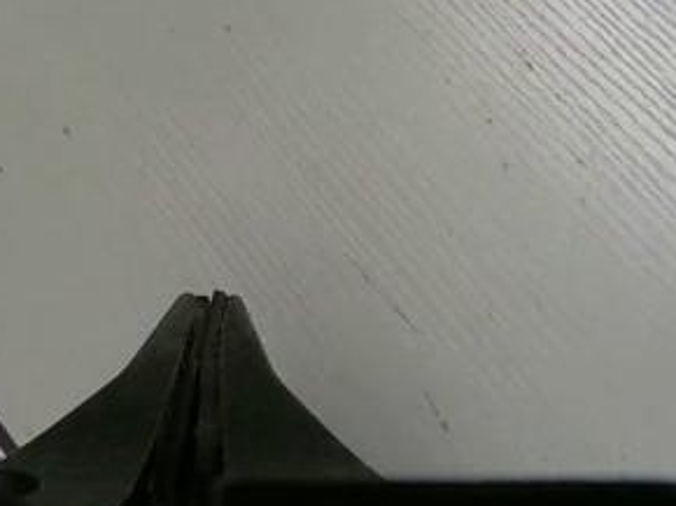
<question>From this vantage point, how far off is the spot at (3, 374)? Give it in mm.</question>
<answer>366</answer>
<question>Work out whether the spot at (541, 385) or the spot at (115, 497) is the more distant one.</question>
<answer>spot at (541, 385)</answer>
<question>Let me know whether the spot at (332, 64) is farther from the camera than 170 millimetres.</question>
<answer>Yes.</answer>
<question>Depth estimate for the spot at (402, 411), please. Give it in mm.</question>
<answer>334</answer>
<question>Tell me the distance between the camera and the spot at (68, 173). Give it in mm.</question>
<answer>359</answer>
<question>How far from the camera would you say the spot at (222, 61) is? Give it in mm.</question>
<answer>344</answer>
<question>distance between the spot at (68, 173) and the spot at (541, 385)? Give it in mm.</question>
<answer>197</answer>
